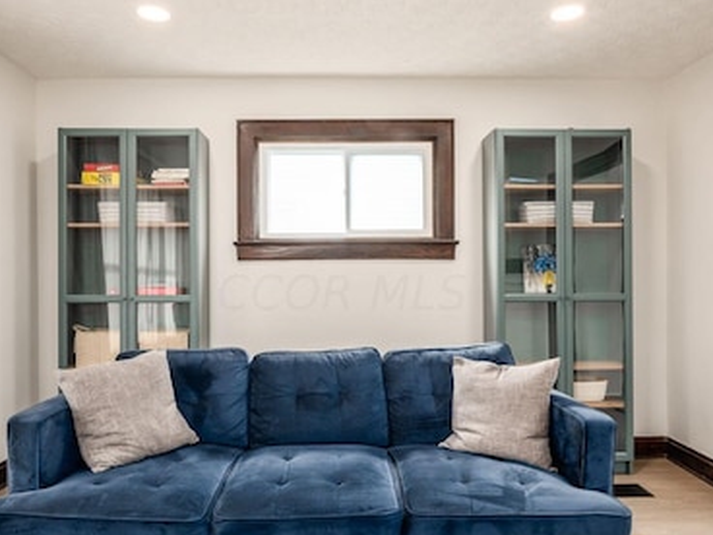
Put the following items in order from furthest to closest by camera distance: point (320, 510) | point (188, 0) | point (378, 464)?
point (188, 0)
point (378, 464)
point (320, 510)

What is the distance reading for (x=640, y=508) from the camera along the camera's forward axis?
291cm

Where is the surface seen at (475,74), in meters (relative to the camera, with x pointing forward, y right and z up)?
(3.72, 0.78, 1.26)

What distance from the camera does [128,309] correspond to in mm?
3342

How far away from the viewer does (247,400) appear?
2.60 meters

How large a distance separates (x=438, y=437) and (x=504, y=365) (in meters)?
0.47

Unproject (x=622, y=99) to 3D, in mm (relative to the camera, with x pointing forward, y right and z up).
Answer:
(3837, 1791, 1119)

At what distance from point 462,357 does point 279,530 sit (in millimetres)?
1194

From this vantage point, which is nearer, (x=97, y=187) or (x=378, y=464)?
(x=378, y=464)

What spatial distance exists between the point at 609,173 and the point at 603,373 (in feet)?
4.12

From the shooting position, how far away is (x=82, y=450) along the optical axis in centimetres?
219

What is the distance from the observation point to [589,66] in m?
3.61

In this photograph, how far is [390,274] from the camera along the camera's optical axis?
3697 mm

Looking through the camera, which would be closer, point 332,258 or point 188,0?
point 188,0

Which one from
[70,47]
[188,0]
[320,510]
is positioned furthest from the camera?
[70,47]

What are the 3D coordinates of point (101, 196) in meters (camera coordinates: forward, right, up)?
(3.40, -1.58, 0.43)

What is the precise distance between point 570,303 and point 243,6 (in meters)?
2.50

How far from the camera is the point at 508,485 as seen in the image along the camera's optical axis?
6.59 ft

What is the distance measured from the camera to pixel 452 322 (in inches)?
146

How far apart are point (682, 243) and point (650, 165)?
22.8 inches

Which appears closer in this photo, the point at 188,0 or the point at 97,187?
the point at 188,0

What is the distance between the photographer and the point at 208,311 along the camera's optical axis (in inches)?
142

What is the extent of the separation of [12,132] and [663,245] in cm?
428
